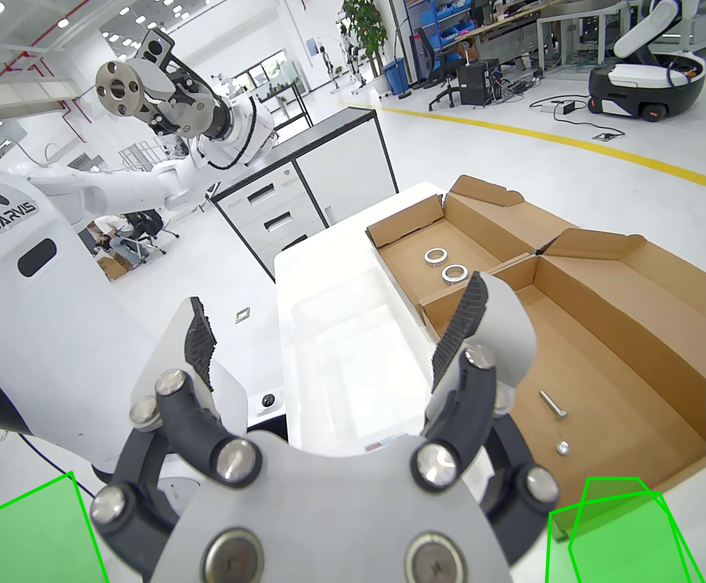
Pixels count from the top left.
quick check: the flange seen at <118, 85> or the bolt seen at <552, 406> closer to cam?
The flange.
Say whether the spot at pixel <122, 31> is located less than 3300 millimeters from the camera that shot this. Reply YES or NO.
NO.
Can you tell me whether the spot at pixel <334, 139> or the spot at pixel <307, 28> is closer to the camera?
The spot at pixel <334, 139>.
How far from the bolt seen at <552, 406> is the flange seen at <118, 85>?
640 millimeters.
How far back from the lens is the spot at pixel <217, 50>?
4853 millimeters.
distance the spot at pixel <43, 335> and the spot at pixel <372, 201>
1114 millimeters.
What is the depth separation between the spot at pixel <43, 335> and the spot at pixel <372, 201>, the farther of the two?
903 millimeters.
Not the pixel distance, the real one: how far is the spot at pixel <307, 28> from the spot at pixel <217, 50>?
1759 millimeters.
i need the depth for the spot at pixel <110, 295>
409 millimeters.
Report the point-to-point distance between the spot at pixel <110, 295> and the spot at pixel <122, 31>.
7190 millimeters.
